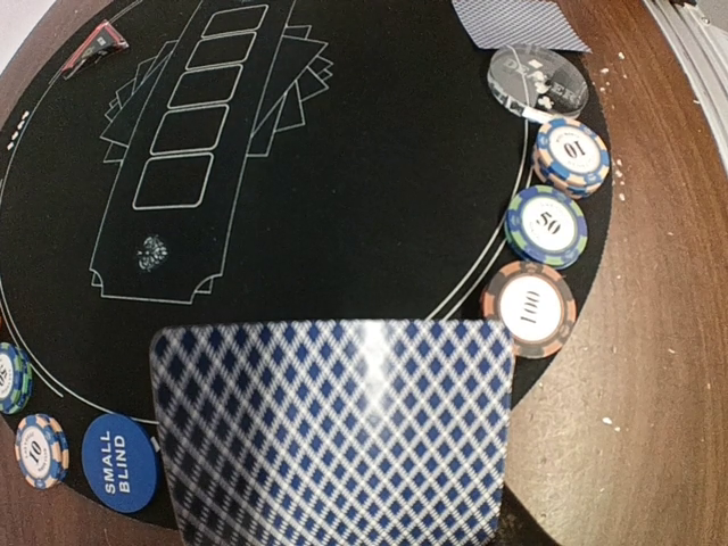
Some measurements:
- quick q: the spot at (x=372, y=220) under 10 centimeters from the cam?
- nope
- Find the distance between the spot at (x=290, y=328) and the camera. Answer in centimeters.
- 5.7 centimeters
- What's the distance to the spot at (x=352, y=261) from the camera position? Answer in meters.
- 0.165 meters
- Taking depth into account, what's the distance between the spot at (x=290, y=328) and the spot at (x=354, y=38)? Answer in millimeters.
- 220 millimeters
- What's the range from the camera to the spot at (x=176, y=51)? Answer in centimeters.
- 21.6 centimeters
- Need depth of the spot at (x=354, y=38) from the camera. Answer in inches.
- 8.1 inches
